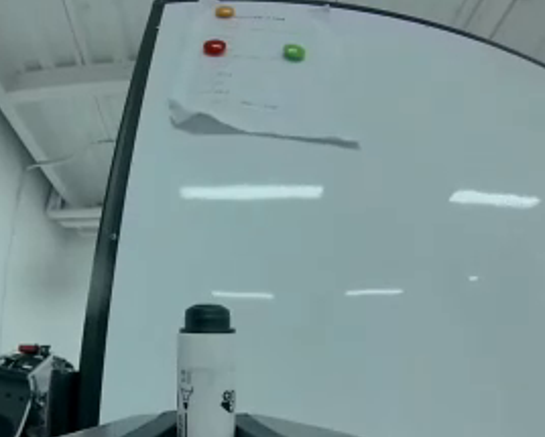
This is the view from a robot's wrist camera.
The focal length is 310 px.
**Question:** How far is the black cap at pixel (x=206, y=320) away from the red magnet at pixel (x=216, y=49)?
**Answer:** 36.1 centimeters.

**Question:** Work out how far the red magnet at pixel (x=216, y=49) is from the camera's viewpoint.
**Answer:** 35.5 centimeters.

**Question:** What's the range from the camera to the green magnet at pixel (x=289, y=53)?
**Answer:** 37.1 centimeters.

